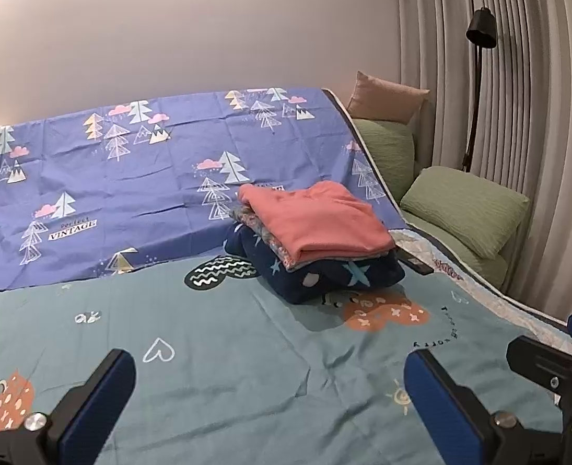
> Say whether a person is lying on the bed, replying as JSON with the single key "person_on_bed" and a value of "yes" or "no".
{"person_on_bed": "no"}
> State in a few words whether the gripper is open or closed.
open
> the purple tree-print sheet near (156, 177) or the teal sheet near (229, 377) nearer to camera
The teal sheet.
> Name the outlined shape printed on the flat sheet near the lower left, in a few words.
a heart outline
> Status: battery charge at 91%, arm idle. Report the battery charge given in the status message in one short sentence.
The battery charge is at 91%.
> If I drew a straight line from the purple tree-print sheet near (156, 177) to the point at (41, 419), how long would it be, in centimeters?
100.7cm.
